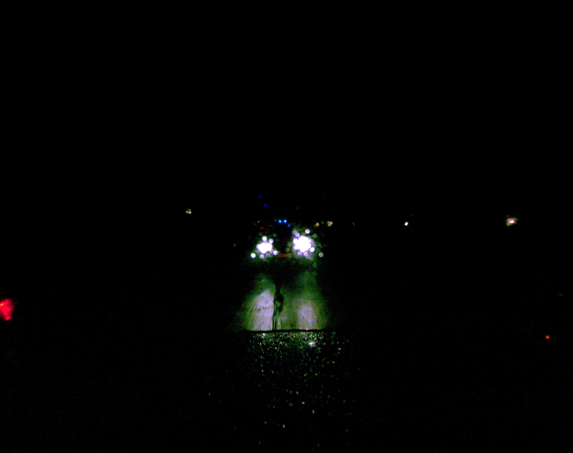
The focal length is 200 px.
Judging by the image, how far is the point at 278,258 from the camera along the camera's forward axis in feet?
23.2

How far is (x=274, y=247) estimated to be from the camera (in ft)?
24.3

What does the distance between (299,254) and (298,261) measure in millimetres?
603

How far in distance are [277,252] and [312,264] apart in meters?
1.92

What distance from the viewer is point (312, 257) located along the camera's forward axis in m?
10.3

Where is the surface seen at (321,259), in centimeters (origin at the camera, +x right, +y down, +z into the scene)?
(167, 148, 983)

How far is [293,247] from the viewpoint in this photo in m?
7.43

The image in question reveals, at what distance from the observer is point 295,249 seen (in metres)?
7.35

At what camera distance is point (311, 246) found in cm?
1613

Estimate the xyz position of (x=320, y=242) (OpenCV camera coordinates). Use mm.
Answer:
(3246, 1292, 19672)

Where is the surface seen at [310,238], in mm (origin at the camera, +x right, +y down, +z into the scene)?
(2878, 1222, 25015)

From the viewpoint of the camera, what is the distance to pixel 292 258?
7.30 m

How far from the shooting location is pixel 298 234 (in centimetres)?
911

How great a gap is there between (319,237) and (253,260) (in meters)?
16.9

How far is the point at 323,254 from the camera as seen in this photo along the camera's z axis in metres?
11.3
